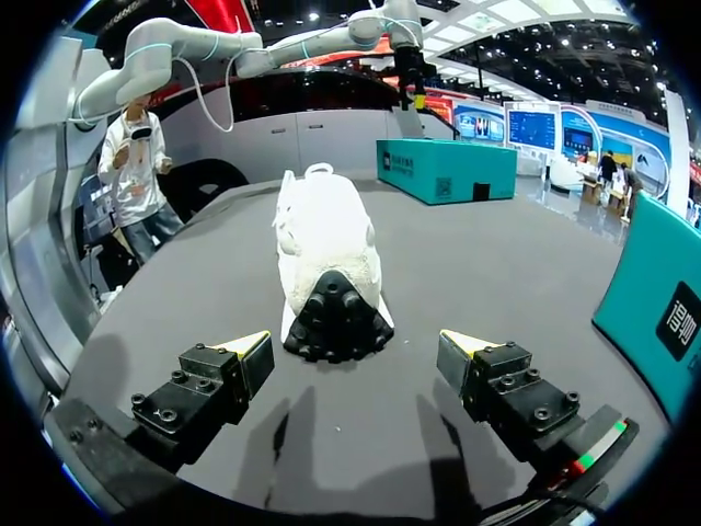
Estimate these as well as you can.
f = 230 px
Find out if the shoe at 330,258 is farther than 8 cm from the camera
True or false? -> True.
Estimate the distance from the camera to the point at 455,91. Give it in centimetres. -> 474.4 cm.
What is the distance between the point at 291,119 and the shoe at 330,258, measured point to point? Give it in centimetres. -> 268.1 cm.
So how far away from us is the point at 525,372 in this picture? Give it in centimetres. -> 5.8 cm.
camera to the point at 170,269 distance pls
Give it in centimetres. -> 30.2 cm.
